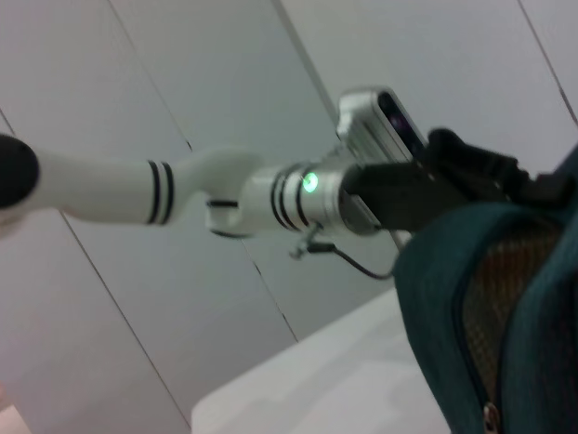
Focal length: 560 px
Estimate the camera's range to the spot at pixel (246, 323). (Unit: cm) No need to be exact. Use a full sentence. Looking through the camera, the spot at pixel (246, 323) is about 145 cm away.
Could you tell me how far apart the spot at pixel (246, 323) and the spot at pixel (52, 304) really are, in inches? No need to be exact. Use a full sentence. The segment joining the spot at pixel (246, 323) and the spot at pixel (52, 304) has a length of 19 in.
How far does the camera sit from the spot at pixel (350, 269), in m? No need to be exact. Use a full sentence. Measured from the camera, the spot at pixel (350, 269) is 1.44 m away.
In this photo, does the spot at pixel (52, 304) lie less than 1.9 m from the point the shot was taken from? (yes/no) yes
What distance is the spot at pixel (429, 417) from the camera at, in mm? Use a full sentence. The spot at pixel (429, 417) sits 457 mm from the camera.
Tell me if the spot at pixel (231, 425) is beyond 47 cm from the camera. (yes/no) yes
